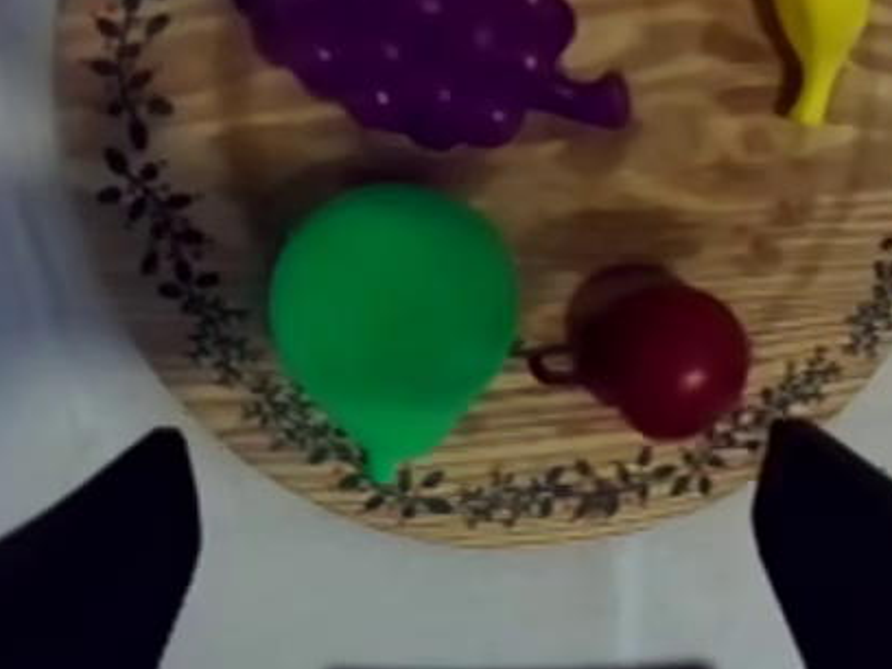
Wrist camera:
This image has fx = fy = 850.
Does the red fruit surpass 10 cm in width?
no
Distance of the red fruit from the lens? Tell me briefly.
26.1 cm or so.
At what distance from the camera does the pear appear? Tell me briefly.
Around 22.8 cm.
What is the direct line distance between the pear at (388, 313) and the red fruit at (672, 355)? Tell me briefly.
The distance is about 9.3 cm.
